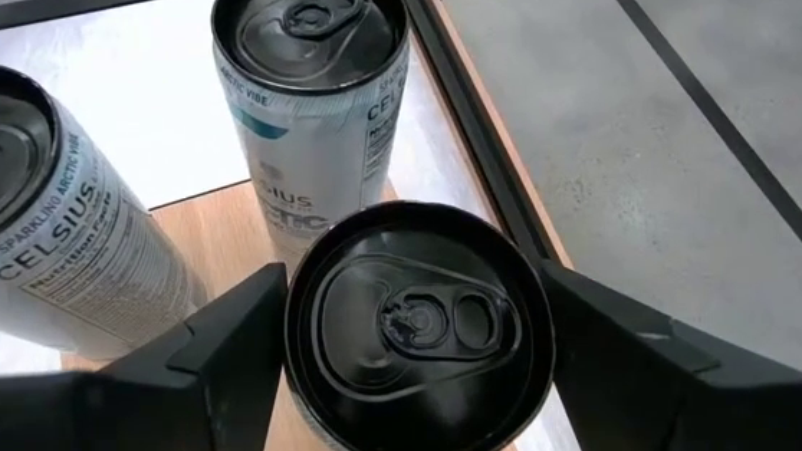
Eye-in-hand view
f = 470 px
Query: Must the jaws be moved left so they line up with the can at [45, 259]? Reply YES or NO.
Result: YES
